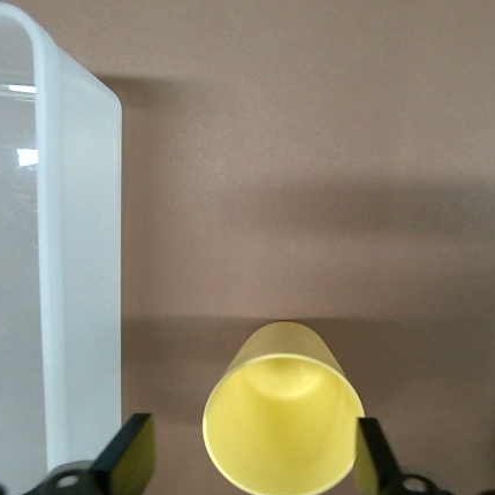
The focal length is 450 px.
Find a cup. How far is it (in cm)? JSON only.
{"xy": [281, 427], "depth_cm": 27.3}
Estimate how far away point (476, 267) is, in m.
0.276
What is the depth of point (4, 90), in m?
0.256
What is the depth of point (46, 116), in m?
0.163
